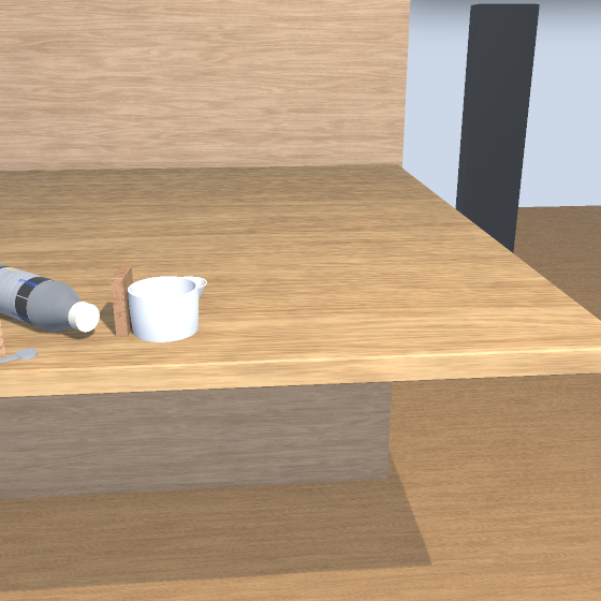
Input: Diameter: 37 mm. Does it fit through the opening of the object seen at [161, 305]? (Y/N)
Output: Y
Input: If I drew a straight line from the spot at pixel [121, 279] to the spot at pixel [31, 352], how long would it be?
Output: approx. 116 mm
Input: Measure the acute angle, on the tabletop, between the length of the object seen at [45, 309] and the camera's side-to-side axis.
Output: approx. 37°
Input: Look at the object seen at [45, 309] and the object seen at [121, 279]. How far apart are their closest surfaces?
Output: approx. 15 mm
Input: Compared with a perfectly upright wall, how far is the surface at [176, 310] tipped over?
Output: approx. 1°
